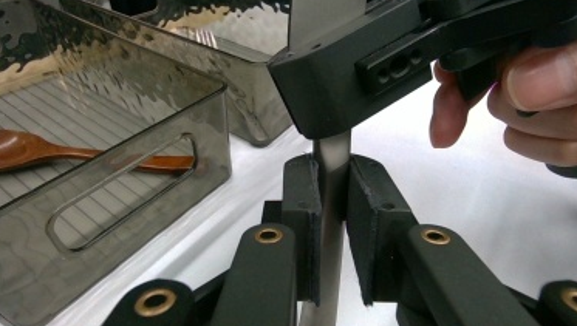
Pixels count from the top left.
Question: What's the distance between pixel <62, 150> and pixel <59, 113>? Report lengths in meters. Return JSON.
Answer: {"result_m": 0.078}

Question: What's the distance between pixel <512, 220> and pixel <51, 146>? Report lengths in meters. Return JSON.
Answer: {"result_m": 0.342}

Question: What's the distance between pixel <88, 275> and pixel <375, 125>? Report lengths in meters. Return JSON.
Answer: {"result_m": 0.249}

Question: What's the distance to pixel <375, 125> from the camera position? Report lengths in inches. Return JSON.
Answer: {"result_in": 12.4}

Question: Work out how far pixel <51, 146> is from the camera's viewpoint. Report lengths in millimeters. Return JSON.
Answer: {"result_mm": 252}

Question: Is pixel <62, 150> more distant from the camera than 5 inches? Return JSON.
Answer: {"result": true}

